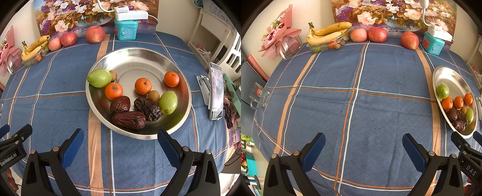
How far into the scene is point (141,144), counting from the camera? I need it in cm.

15.6cm.

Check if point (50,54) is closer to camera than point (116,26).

No.

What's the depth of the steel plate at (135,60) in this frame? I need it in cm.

23.6cm.

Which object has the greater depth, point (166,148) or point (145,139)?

Point (145,139).

